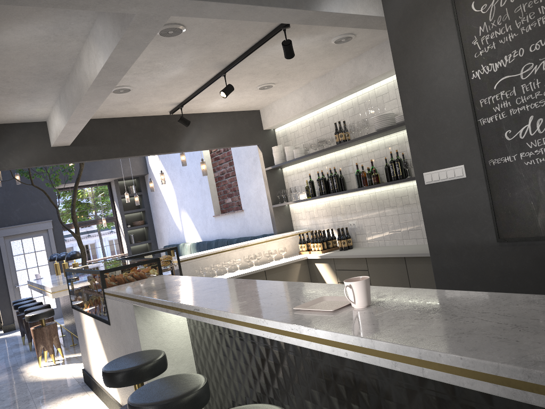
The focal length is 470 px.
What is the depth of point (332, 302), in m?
1.639
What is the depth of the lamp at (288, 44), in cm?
384.8
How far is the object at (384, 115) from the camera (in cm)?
510.4
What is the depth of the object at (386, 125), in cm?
510.4
